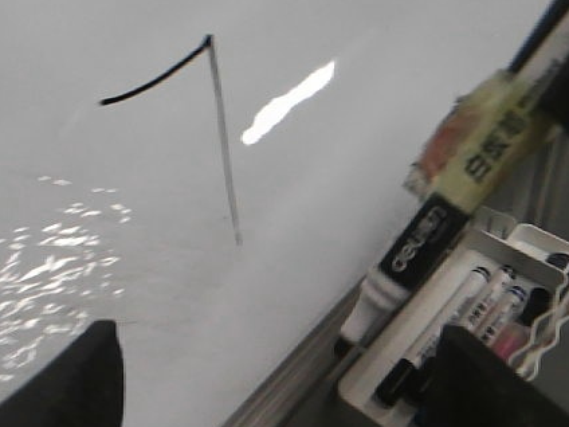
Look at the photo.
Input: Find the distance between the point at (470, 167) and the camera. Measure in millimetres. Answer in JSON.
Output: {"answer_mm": 197}
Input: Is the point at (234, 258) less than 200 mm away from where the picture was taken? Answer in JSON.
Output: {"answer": false}
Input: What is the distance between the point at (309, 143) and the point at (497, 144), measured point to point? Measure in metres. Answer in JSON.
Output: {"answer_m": 0.147}
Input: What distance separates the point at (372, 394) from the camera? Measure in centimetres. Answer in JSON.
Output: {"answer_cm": 47.5}
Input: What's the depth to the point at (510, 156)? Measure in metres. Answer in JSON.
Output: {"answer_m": 0.195}
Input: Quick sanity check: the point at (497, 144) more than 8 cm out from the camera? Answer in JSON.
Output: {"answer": true}
